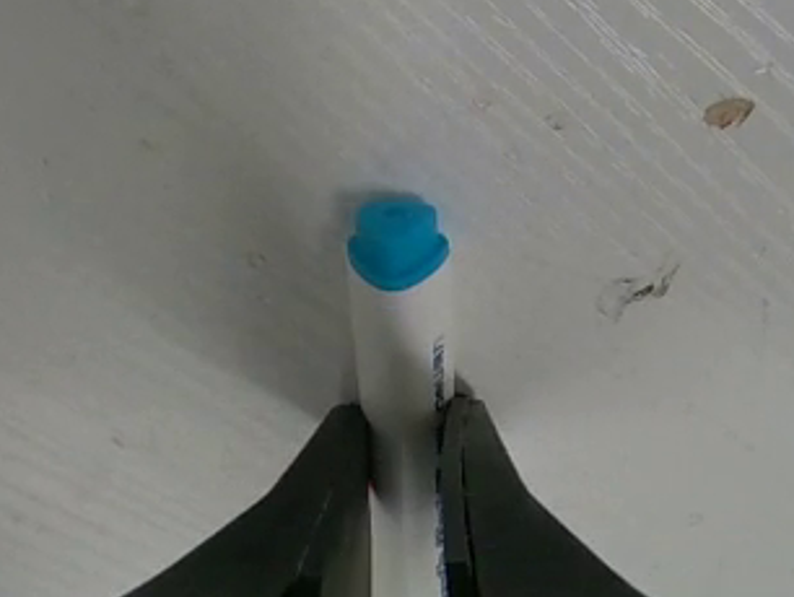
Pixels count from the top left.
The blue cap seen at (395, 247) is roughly 1.1cm across.
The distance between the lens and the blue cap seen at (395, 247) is 12.7cm.
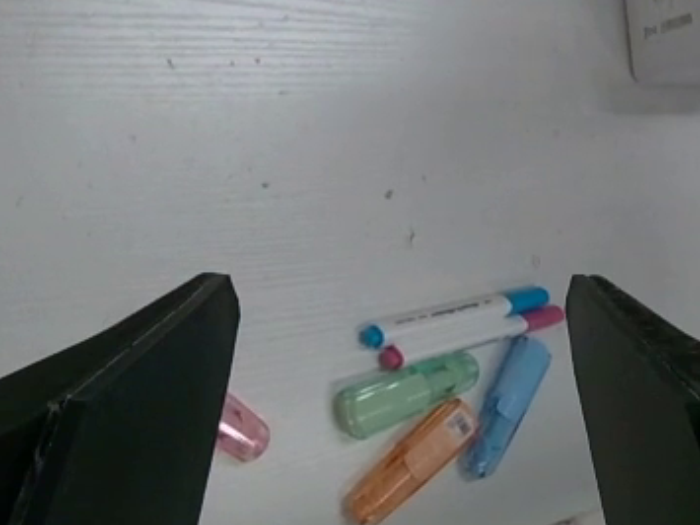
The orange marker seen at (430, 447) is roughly 2.5cm across.
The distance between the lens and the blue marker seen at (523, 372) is 44.4cm.
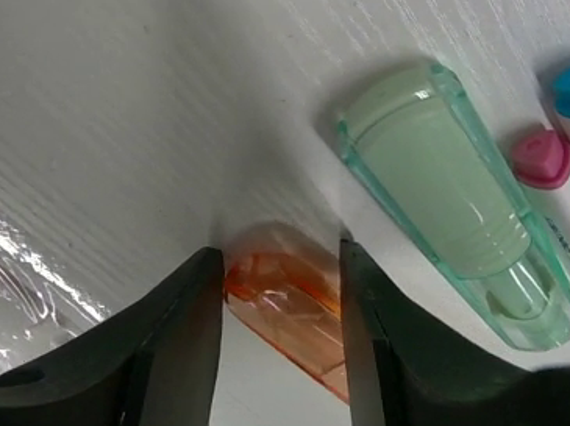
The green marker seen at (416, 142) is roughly 2.5cm across.
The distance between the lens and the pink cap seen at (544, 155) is 12.6cm.
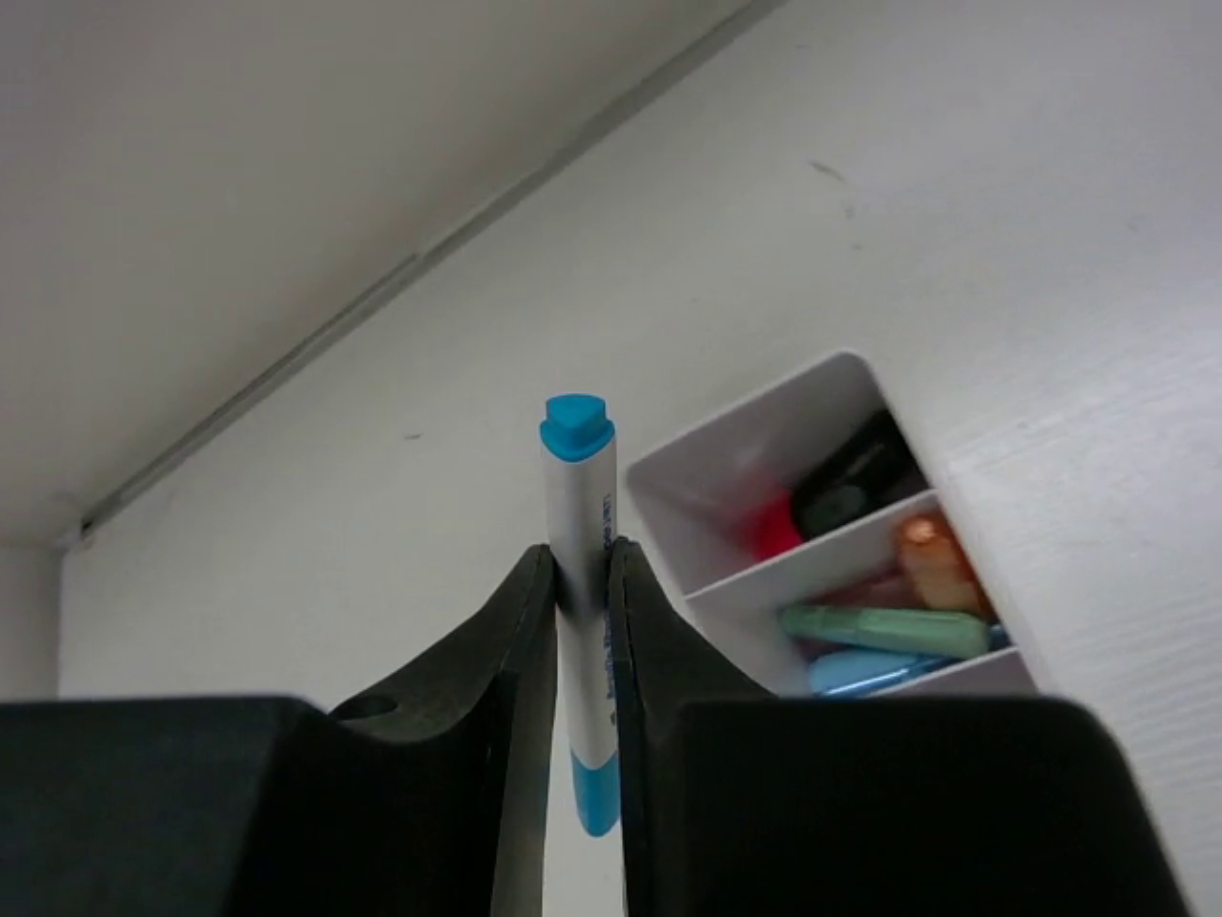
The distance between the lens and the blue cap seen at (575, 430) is 12.2cm.
